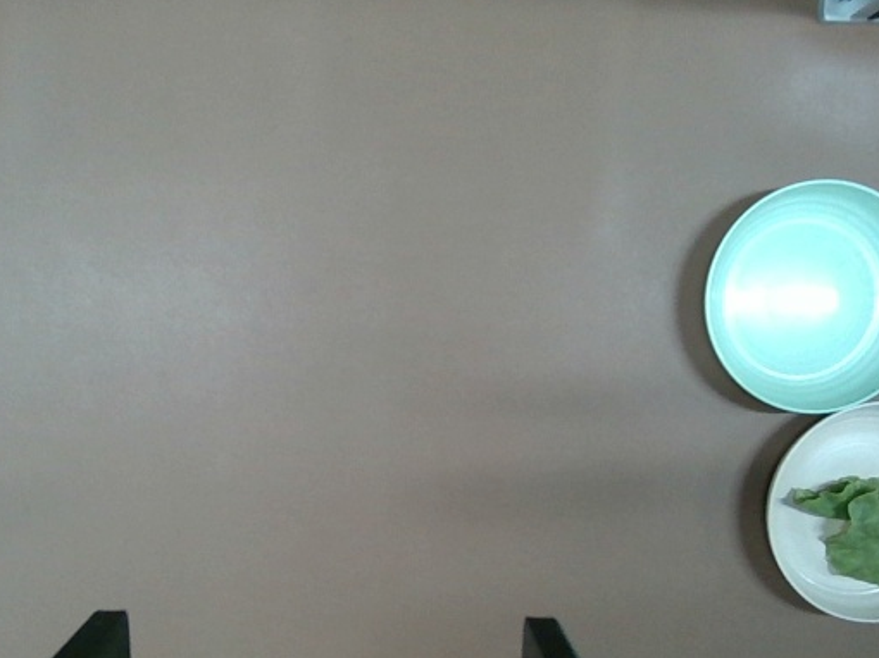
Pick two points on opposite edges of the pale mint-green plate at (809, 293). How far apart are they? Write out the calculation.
Real size ≈ 19.8 cm
Edge pixels: (810, 181), (810, 412)
Size in pixels = 412 - 181 = 231 px
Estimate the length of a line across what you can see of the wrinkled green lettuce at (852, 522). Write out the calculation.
Real size ≈ 9.1 cm
Edge pixels: (852, 477), (852, 576)
Size in pixels = 576 - 477 = 99 px
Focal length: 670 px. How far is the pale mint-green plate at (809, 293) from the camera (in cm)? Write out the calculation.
Depth = focal length * real size / size in pixels = 670 * 19.8 / 231 = 57.4 cm
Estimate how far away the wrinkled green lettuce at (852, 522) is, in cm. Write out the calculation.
Depth = focal length * real size / size in pixels = 670 * 9.1 / 99 = 61.6 cm
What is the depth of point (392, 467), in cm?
59.7
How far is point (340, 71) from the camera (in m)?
0.570
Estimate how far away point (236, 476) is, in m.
0.595
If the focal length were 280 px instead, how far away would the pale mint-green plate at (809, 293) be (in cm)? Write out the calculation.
Depth = focal length * real size / size in pixels = 280 * 19.8 / 231 = 24.0 cm
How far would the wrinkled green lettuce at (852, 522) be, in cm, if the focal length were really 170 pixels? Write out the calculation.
Depth = focal length * real size / size in pixels = 170 * 9.1 / 99 = 15.6 cm
